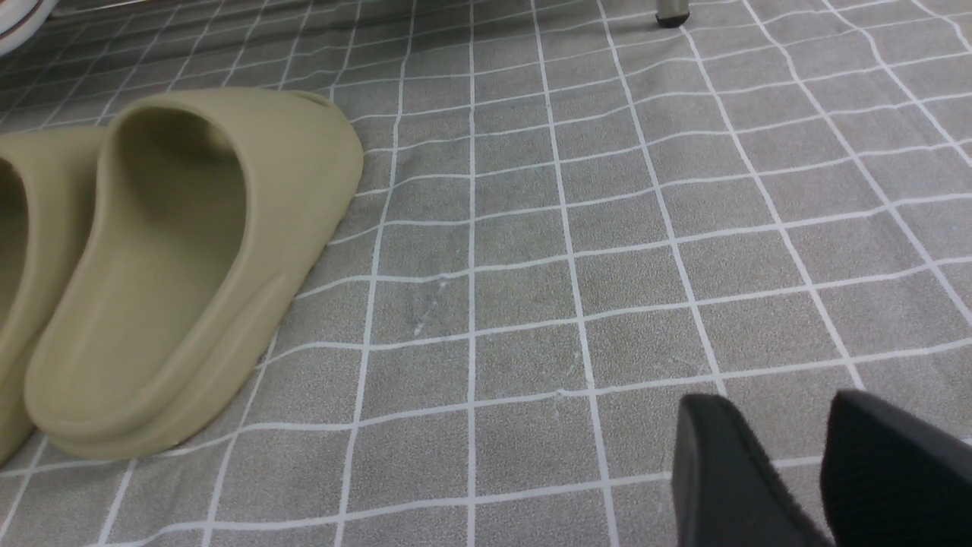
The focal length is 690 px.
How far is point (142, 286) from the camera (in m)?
0.351
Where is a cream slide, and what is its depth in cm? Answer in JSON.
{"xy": [244, 156], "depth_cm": 31.8}
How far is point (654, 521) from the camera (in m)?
0.248
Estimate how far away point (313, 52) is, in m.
0.586
